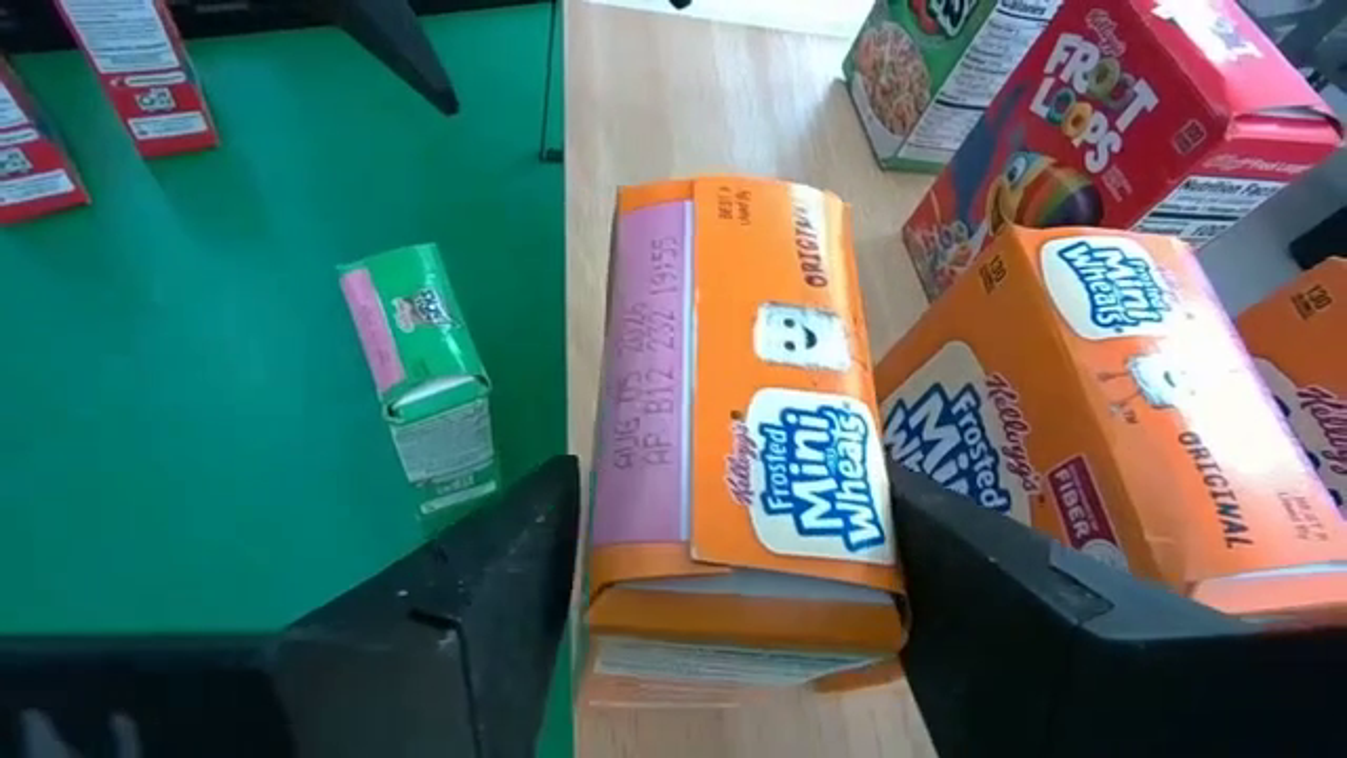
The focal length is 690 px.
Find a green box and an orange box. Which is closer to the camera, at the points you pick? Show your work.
Green box: at (428, 369), depth ≈ 24.4 cm
Orange box: at (1078, 407), depth ≈ 11.0 cm
Comparison: 11.0 < 24.4
Closer: orange box
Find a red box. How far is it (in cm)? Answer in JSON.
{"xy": [1152, 125], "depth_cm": 18.3}
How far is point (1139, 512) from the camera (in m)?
0.10
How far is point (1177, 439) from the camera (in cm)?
10.3
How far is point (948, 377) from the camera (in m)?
0.14
